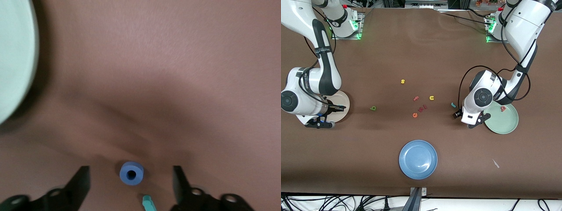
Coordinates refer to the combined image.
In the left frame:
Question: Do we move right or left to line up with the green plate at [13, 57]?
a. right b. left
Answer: b. left

